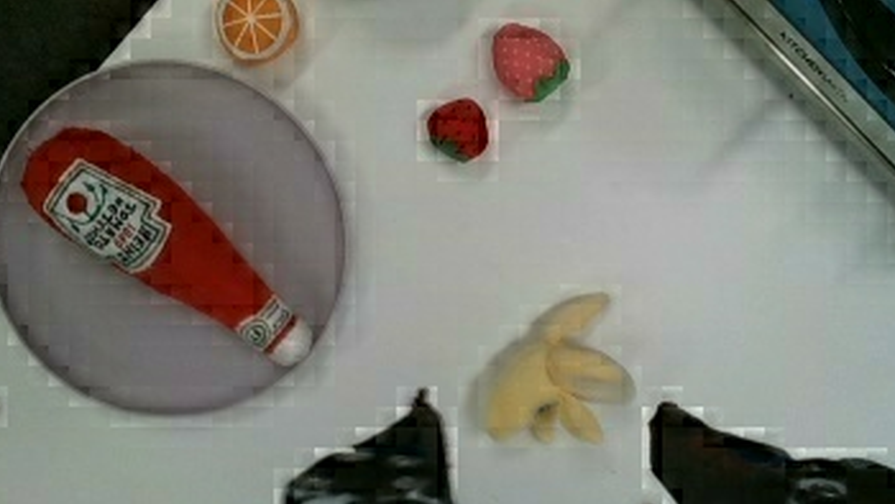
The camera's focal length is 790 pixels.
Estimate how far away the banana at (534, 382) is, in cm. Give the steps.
Real size ~ 10.6 cm
Opposite edges: (471, 400), (614, 361)
Size in pixels = sqrt((614 - 471)**2 + (400 - 361)**2) = 148 px
Depth = focal length * real size / size in pixels = 790 * 10.6 / 148 = 56.6 cm
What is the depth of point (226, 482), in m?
0.56
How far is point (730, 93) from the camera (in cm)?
57.3
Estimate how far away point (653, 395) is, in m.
0.57
